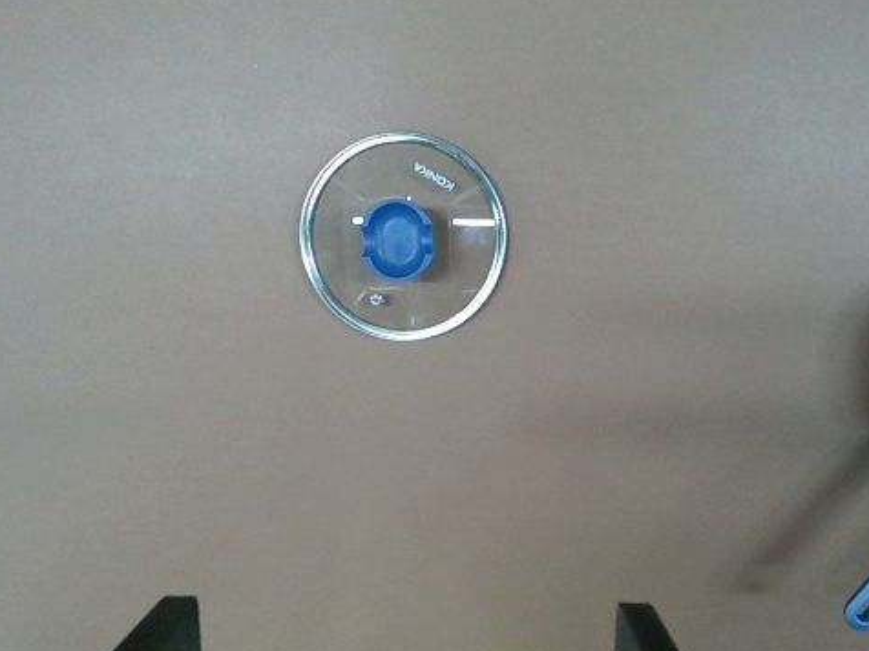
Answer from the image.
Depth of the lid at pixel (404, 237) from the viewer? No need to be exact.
54 cm.
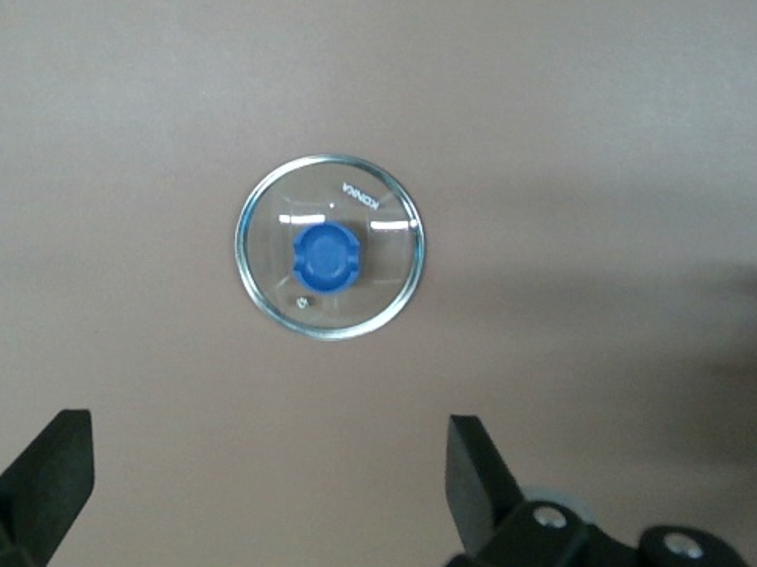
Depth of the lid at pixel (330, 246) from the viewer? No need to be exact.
50 cm.
